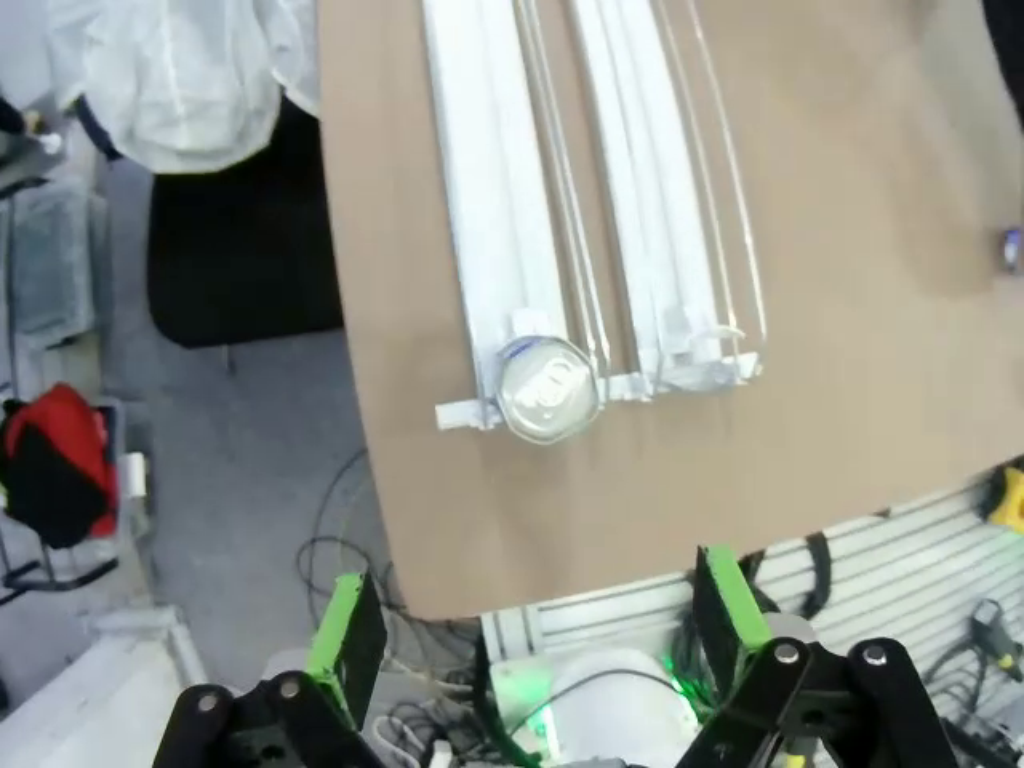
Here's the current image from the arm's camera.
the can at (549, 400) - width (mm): 48
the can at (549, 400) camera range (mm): 278
